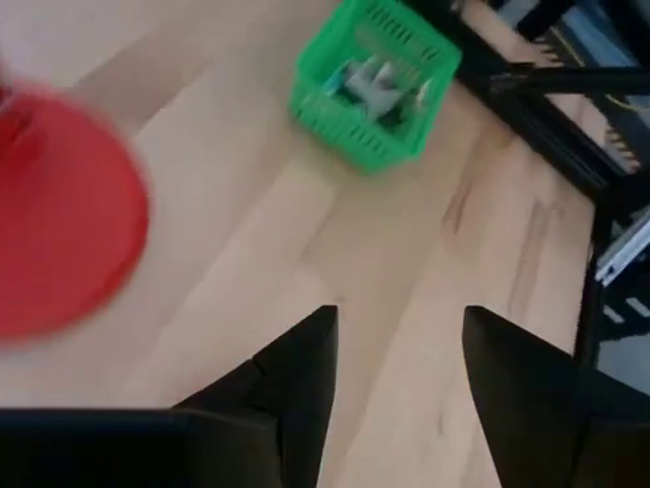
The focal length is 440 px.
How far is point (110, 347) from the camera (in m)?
0.250
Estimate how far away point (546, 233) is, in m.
0.489
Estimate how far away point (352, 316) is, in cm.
33.3
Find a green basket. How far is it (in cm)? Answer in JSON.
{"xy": [374, 27], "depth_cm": 42.6}
